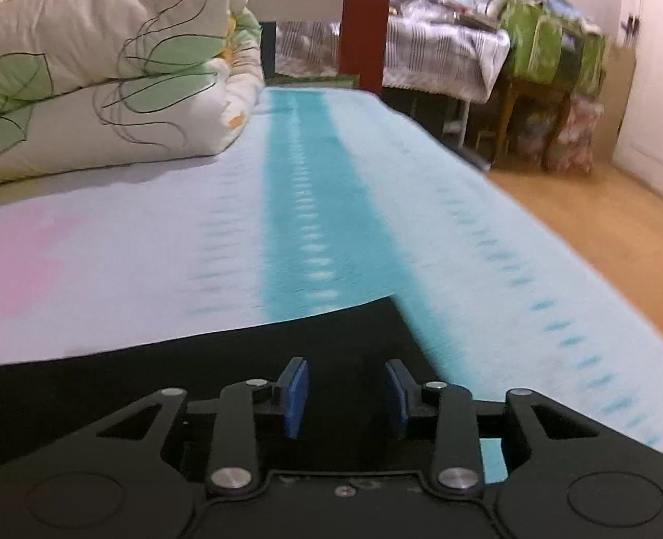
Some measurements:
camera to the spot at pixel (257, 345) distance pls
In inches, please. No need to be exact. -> 8 in
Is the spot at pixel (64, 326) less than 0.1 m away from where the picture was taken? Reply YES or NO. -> NO
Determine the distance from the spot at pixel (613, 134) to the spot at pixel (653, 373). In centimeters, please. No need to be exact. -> 253 cm
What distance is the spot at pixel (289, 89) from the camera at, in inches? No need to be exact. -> 31 in
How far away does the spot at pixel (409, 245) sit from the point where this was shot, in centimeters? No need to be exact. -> 30 cm
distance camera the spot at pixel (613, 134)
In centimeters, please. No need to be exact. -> 190 cm
